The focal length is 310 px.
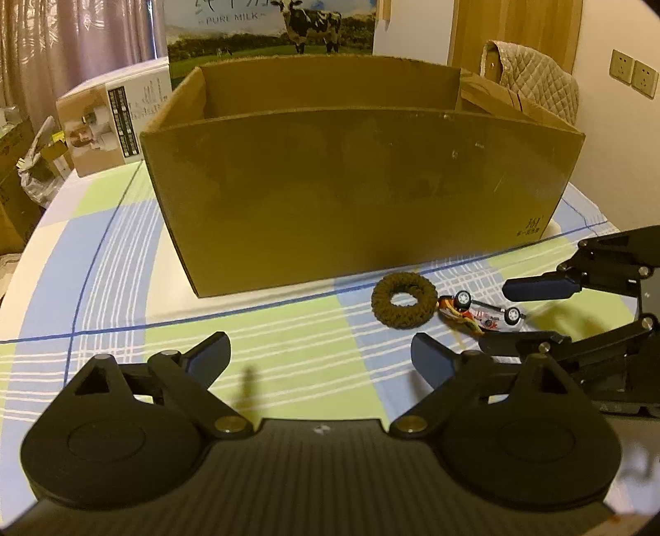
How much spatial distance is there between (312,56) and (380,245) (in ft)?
0.74

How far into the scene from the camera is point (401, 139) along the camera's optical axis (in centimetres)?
15.2

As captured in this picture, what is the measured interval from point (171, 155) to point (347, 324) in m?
0.15

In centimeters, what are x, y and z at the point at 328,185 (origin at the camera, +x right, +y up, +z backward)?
(0.4, 4.2, -16.5)

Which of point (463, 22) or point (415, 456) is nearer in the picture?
point (415, 456)

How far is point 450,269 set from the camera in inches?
9.33

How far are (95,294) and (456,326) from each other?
28.4 centimetres

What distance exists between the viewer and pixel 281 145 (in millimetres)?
142

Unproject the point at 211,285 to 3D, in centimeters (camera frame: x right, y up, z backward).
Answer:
(-7.6, -1.7, -20.3)

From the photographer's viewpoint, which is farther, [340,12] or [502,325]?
[340,12]

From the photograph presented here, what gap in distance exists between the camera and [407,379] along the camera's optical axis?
0.565 feet

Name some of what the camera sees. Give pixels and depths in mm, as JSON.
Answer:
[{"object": "cow", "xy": [313, 24], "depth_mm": 299}, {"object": "white product box", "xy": [103, 123], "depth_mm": 307}]

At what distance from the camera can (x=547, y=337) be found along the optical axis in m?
0.13

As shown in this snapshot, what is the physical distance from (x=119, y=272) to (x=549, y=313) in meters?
0.37

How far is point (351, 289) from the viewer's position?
0.22m

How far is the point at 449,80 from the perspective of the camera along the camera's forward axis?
322 millimetres

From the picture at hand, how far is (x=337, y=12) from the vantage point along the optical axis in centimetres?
29.1
